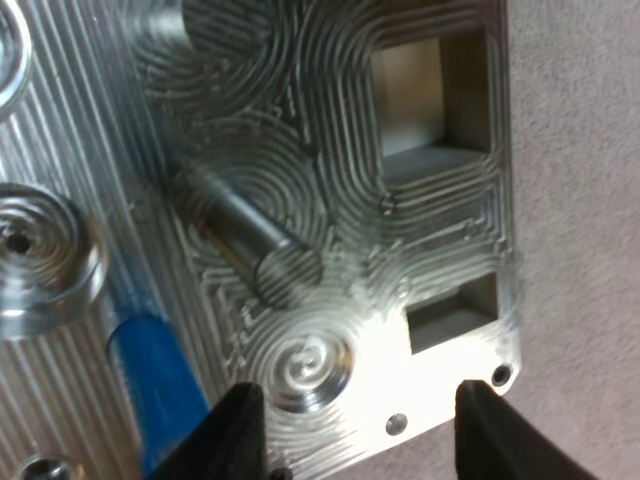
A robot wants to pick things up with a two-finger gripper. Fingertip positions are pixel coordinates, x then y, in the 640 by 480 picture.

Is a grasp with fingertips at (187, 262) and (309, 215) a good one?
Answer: Yes

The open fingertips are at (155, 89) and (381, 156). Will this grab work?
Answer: No

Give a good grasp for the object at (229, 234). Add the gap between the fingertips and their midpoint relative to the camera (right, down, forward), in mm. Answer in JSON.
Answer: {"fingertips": [[193, 287], [302, 184]], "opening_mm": 39, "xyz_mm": [-21, -4, 159]}

